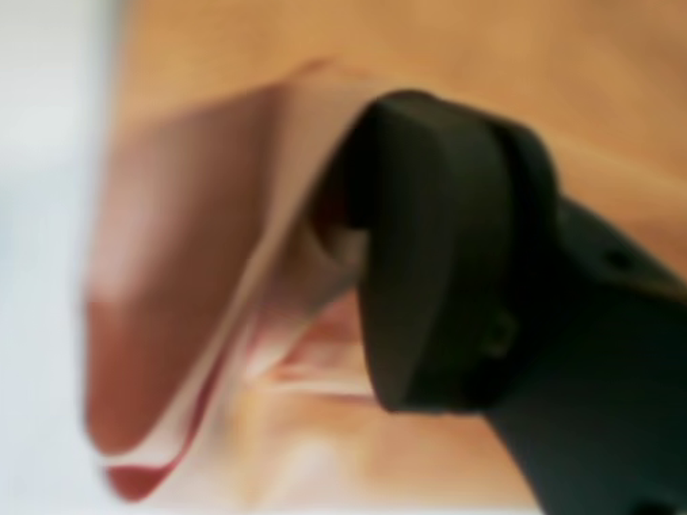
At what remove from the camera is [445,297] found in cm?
8.2

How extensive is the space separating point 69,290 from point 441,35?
7.6 cm

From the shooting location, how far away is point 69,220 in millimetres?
115

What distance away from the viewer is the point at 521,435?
9.2 centimetres

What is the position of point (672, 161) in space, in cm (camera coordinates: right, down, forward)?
(5.9, -1.8, 15.2)

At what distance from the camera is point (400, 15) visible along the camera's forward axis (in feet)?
0.410

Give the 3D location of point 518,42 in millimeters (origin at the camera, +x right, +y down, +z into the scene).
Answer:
(29, -38, 135)

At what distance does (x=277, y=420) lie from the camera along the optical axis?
0.404 feet

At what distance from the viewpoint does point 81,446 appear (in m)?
0.125

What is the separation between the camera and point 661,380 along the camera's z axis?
0.074 meters

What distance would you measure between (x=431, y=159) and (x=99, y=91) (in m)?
0.058

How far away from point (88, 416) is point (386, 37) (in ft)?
0.267

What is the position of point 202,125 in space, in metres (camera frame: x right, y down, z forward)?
(-0.022, -0.020, 0.111)

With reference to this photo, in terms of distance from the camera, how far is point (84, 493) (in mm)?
127

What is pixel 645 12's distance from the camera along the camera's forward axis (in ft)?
0.479
